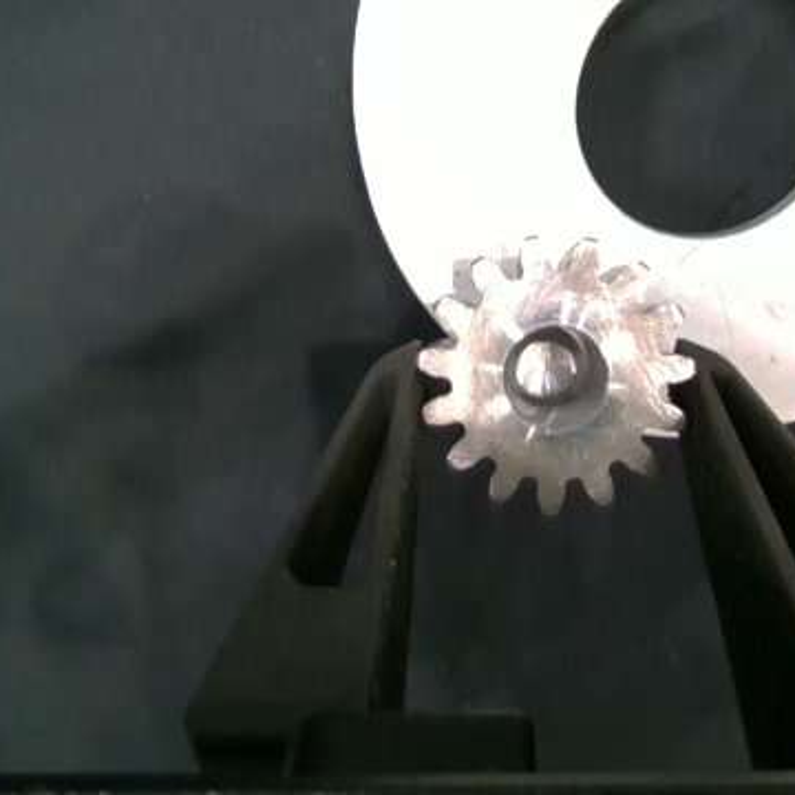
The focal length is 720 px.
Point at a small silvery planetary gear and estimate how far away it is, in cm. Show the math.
Location: (555, 361)
Edges: (529, 478), (586, 242)
Size in the image = sqrt((586 - 529)**2 + (478 - 242)**2) = 243 px
Actual size ~ 3.8 cm
Depth = focal length * actual size / size in the image = 720 * 3.8 / 243 = 11.3 cm
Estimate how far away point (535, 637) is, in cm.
18.8
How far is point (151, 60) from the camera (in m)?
0.147
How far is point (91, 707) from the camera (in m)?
0.212
